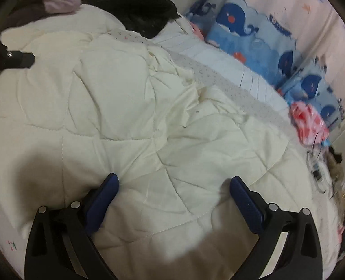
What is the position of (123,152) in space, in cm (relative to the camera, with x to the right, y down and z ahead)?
(-4.0, 1.0, 10.8)

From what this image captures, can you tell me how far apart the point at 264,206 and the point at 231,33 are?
954 mm

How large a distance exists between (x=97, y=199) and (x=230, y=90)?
48.1cm

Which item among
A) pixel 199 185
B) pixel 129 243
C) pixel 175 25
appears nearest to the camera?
pixel 129 243

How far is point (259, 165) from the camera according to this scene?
0.12 meters

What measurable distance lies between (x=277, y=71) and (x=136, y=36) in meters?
0.91

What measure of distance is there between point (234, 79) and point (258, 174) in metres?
0.52

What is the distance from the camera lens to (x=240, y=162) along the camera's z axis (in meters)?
0.12

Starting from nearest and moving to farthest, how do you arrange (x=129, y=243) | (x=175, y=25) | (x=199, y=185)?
1. (x=129, y=243)
2. (x=199, y=185)
3. (x=175, y=25)

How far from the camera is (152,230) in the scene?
0.08 meters

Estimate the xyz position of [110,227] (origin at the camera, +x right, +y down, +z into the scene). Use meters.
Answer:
(-0.046, 0.064, 0.080)

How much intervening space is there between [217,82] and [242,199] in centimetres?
43.6

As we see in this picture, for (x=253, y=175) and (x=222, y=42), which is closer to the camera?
(x=253, y=175)

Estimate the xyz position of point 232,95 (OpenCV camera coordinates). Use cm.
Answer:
(19.5, -14.6, 40.6)

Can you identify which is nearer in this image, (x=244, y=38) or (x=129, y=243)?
(x=129, y=243)

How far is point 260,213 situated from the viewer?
0.06 meters

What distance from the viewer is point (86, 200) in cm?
6.9

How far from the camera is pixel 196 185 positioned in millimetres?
104

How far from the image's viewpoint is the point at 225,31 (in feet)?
2.05

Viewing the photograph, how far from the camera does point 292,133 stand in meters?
0.46

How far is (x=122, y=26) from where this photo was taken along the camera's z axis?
15.86 inches

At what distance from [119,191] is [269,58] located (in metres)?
1.04

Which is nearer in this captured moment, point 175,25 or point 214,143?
point 214,143
